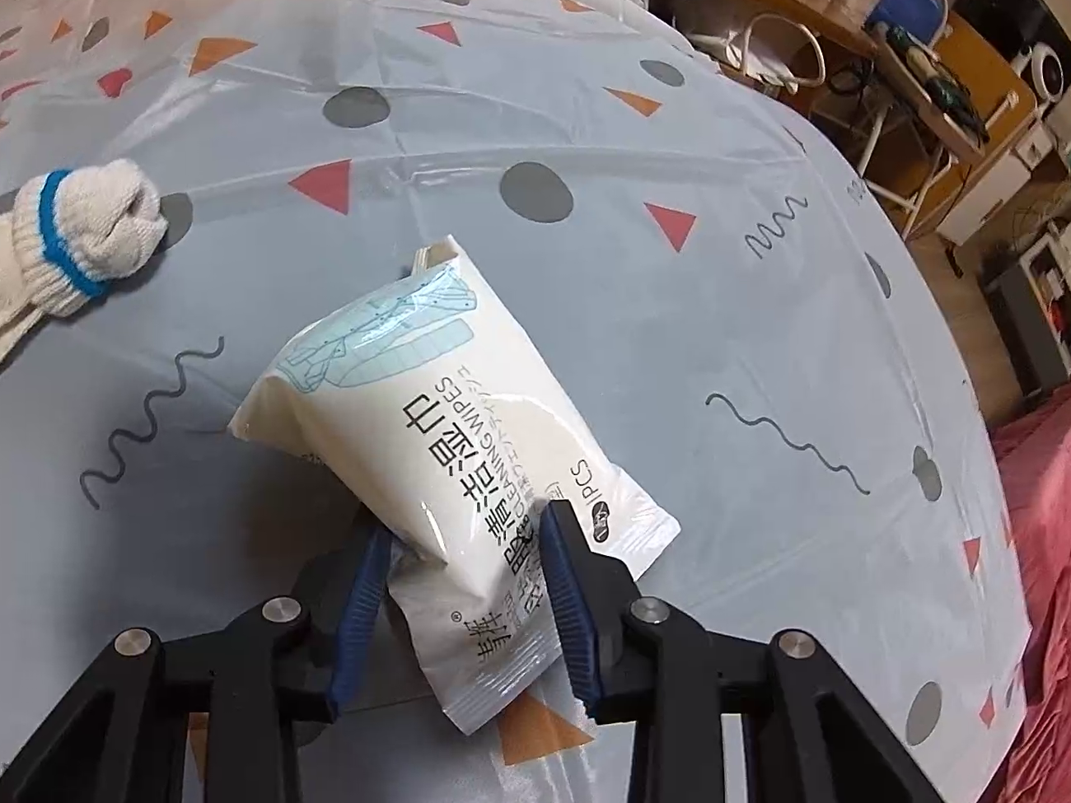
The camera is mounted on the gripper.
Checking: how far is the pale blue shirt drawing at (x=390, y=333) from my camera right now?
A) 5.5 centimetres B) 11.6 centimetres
B
